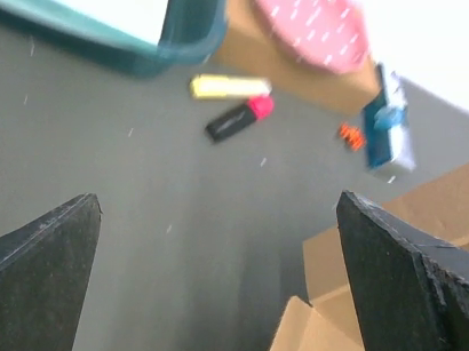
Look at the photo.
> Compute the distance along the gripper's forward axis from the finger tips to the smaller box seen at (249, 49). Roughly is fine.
about 38 cm
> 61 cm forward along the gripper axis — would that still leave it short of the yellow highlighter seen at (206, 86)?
no
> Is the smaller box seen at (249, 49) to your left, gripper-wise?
no
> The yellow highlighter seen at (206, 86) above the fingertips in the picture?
yes
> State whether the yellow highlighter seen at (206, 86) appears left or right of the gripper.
left
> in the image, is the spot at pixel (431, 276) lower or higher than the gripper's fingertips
lower
